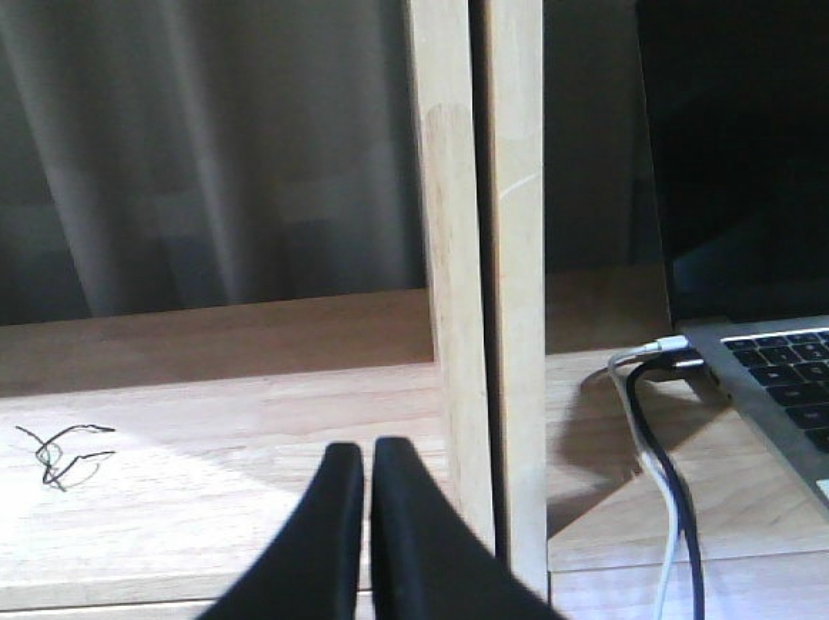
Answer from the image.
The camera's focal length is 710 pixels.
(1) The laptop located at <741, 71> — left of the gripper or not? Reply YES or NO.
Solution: NO.
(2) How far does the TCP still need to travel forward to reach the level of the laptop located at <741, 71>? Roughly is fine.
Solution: Around 37 centimetres.
